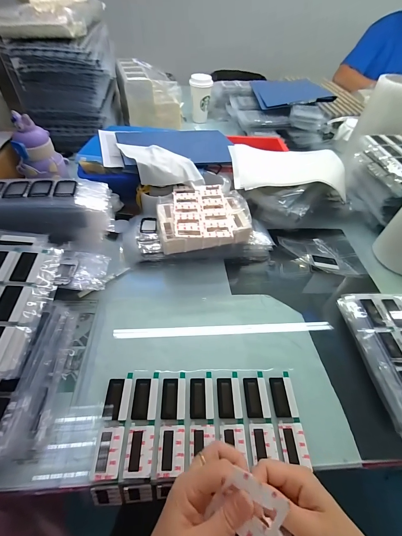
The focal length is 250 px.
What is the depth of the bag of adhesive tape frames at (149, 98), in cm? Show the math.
Edge pixels: (136, 59), (136, 126)
True span ≈ 24.9 cm
Span in pixels = 126 - 59 = 67 px
Depth = focal length · true span / span in pixels = 250 · 24.9 / 67 = 92.9 cm
